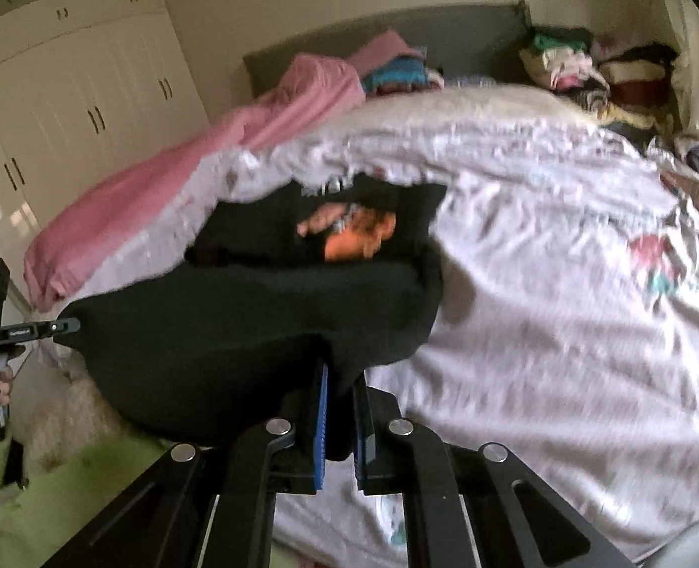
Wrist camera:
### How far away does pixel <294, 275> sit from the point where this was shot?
0.313 m

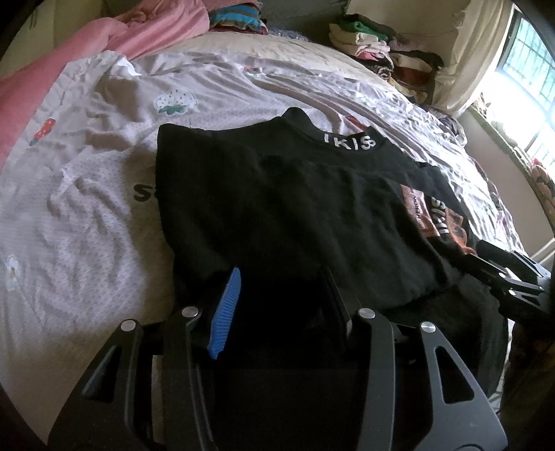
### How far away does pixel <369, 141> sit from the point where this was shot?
0.265 m

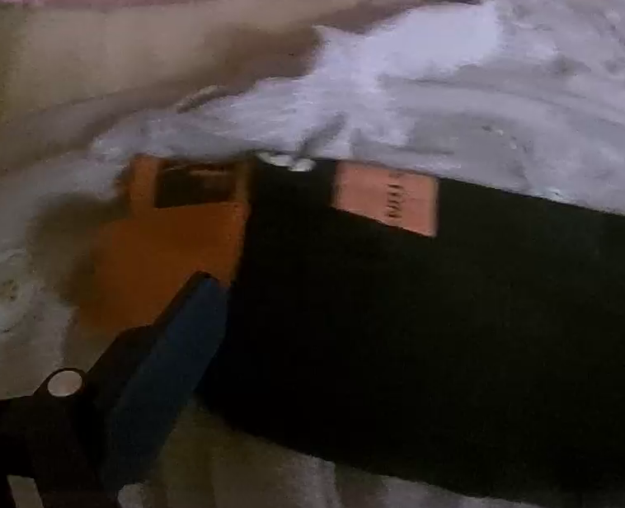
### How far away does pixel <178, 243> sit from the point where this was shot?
0.178 m

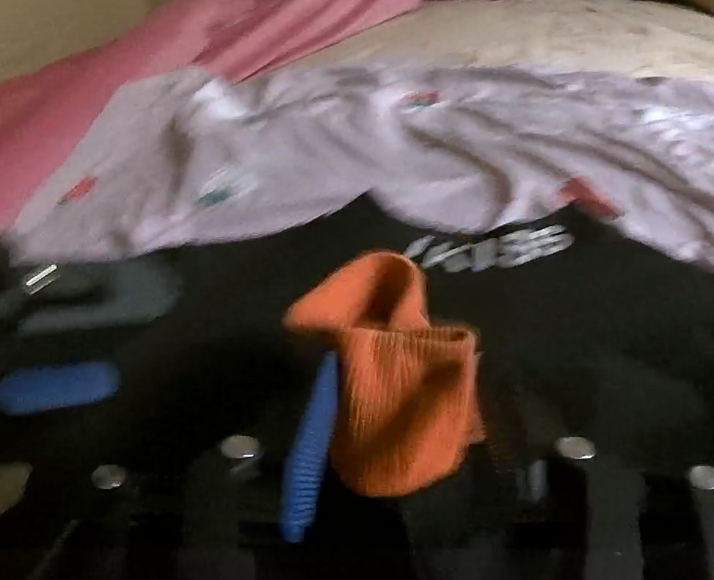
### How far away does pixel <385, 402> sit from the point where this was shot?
0.118 m

